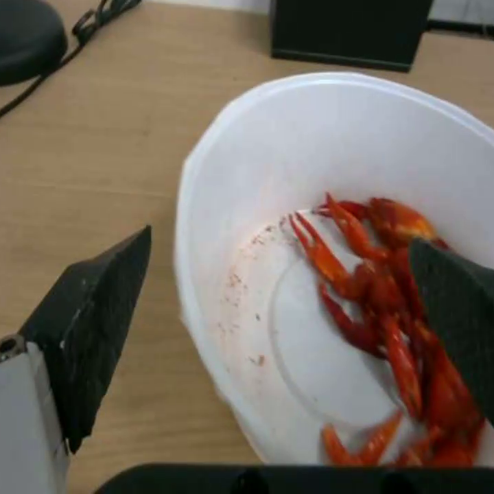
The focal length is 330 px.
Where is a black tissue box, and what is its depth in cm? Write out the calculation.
Pixel: (363, 33)
Endpoints: (271, 35), (420, 35)
Apparent span = 420 - 271 = 149 px
Actual span ≈ 20.2 cm
Depth = focal length * actual span / apparent span = 330 * 20.2 / 149 = 44.7 cm
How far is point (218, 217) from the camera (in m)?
0.234
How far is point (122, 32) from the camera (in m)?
0.508
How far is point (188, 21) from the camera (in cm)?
54.5
